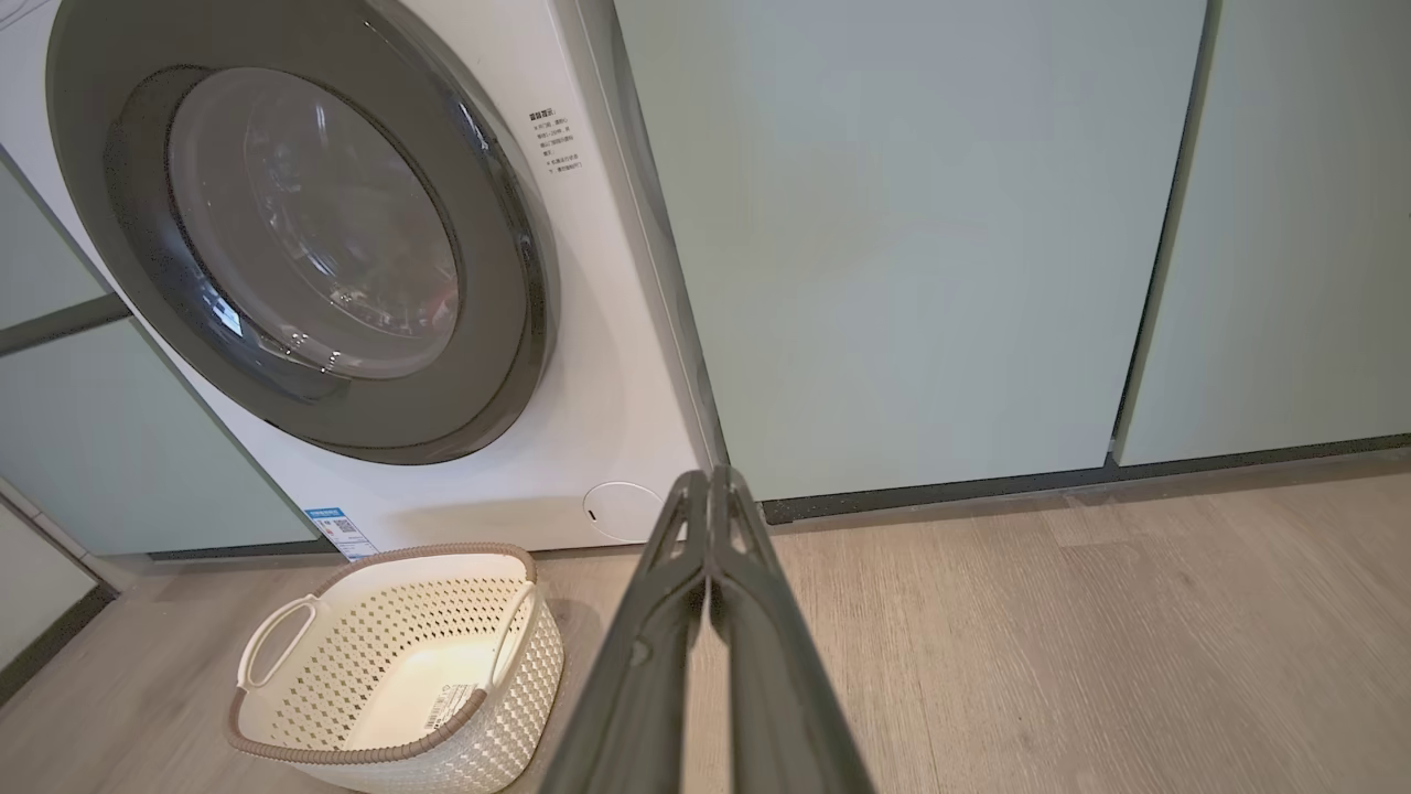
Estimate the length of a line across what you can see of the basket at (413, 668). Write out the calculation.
Real size ≈ 32.2 cm
Edges: (238, 668), (561, 668)
Size in the image = 561 - 238 = 323 px
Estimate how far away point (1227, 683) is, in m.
0.46
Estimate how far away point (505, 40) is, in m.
0.39
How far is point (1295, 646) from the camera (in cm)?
46.3
